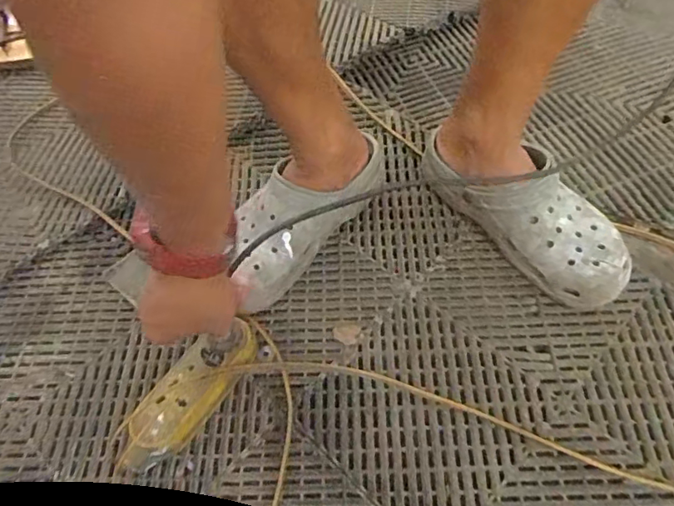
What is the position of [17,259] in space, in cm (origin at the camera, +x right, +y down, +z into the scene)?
(-40.2, 0.8, 67.5)

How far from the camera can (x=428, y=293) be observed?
62.9cm

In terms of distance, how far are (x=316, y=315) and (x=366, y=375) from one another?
9.2cm

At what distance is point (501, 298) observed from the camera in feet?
2.05

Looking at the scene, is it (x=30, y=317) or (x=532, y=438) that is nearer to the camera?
(x=532, y=438)

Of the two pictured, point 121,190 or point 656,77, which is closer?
point 121,190

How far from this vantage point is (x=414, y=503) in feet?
1.65

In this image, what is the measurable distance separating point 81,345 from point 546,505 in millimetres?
513

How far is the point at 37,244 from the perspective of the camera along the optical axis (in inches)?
26.91

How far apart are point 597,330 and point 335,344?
11.33 inches

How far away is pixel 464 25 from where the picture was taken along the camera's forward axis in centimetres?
89.3

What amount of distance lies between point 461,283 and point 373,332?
124mm

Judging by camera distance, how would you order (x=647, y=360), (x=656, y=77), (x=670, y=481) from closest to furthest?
(x=670, y=481)
(x=647, y=360)
(x=656, y=77)

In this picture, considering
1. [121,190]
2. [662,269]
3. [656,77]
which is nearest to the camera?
[662,269]

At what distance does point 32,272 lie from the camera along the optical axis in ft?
2.20

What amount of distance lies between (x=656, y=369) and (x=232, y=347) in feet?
1.46

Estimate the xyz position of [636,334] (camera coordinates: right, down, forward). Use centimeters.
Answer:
(32.6, 8.9, 58.4)

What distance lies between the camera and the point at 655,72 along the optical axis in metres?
0.81

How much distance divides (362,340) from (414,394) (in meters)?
0.08

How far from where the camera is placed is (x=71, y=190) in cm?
73.0

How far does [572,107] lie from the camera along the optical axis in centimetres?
78.8

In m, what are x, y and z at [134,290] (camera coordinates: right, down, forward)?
(-0.245, 0.046, 0.649)
